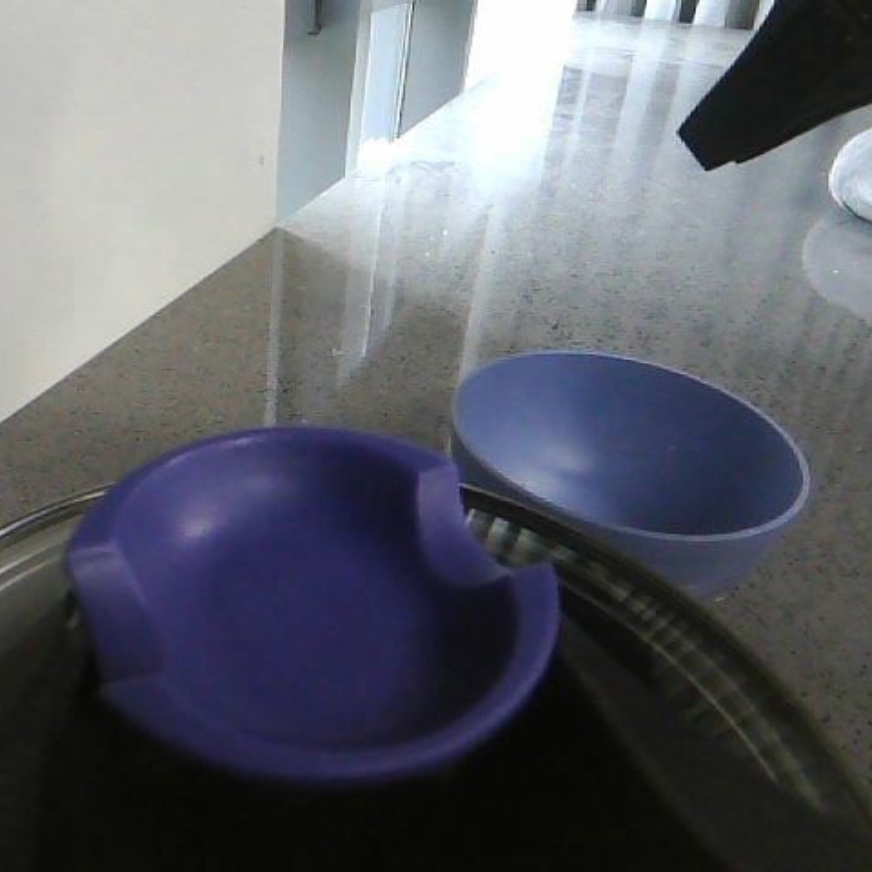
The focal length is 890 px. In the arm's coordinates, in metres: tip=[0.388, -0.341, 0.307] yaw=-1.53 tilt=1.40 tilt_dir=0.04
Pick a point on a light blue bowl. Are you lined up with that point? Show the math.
Light blue bowl: at (631, 449)
Going straight down, the gripper lands at: (304, 654)
Gap right in the image: about 0.172 m
Gap up in the image: about 0.297 m
Image right, in the arm's axes = (cos(yaw), sin(yaw)) = (cos(-1.53), sin(-1.53)) = (0.041, -0.999)
Image up, in the arm's axes = (-sin(yaw), cos(yaw)) = (0.999, 0.041)
Move = gap right * image right + gap up * image up = 0.172 * (0.041, -0.999) + 0.297 * (0.999, 0.041) = (0.304, -0.160) m
Goal = tip + move = (0.388, -0.341) + (0.304, -0.160) = (0.692, -0.501) m
Length of the move = sqrt(0.304^2 + (-0.160)^2) = 0.344 m
Lined up (within 0.02 m)? 0.344 >= 0.02, so no
